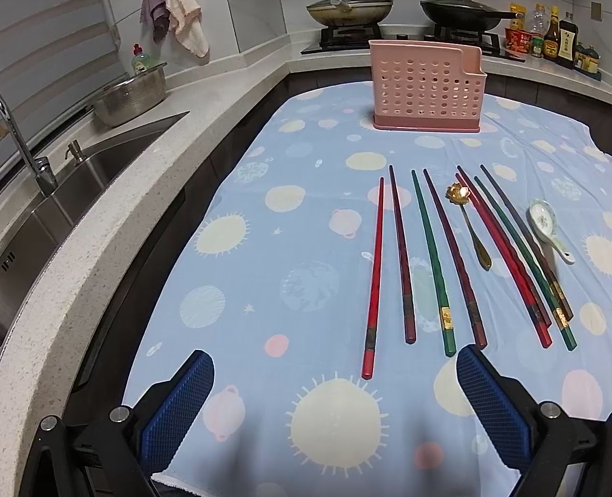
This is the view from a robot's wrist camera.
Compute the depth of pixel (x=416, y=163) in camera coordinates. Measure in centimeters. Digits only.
36.2
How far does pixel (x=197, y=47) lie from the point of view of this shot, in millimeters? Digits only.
741
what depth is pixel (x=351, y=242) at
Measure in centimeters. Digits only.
28.3
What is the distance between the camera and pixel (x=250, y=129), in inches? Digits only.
22.8
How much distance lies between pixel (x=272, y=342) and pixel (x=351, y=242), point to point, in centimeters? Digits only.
12.1
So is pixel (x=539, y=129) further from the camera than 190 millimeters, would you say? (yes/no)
yes
